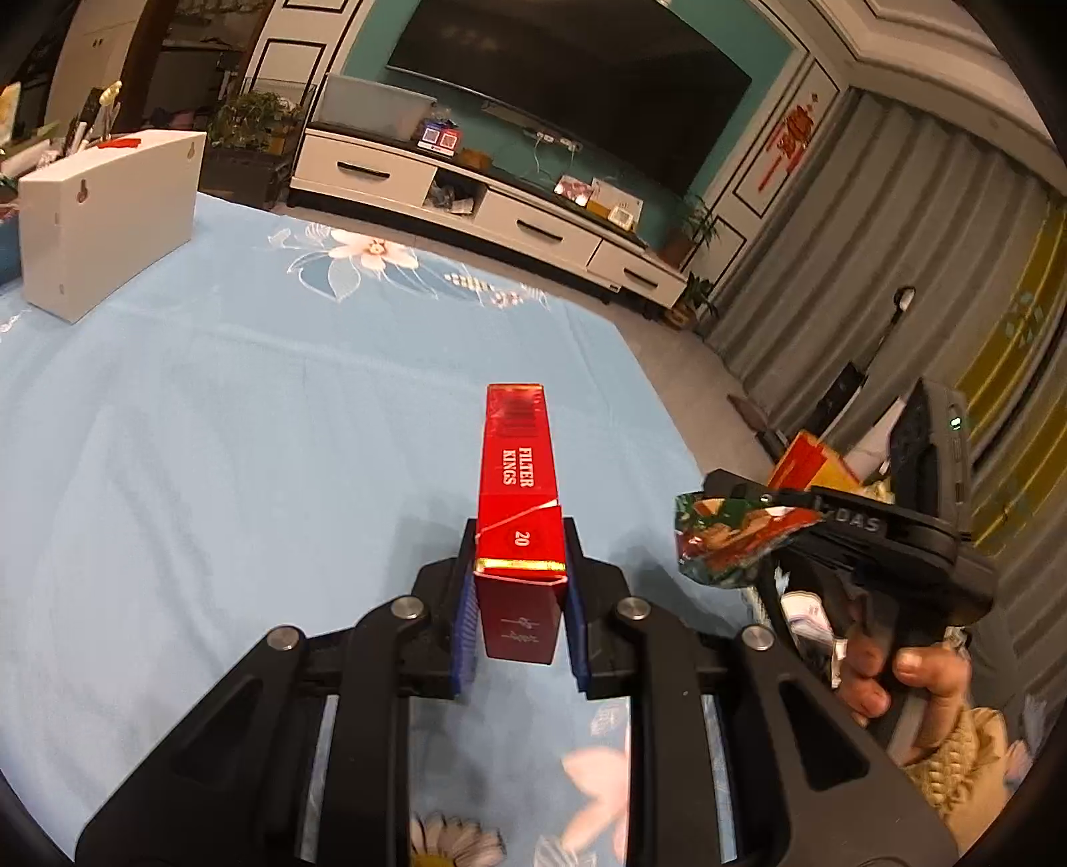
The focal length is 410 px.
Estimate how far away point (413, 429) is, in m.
0.259
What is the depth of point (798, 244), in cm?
191.5
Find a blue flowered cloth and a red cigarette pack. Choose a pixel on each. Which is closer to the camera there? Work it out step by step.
Blue flowered cloth: at (250, 443), depth ≈ 19.2 cm
Red cigarette pack: at (520, 549), depth ≈ 9.8 cm
Depths: 9.8 < 19.2
Closer: red cigarette pack
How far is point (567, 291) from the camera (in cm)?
191.6
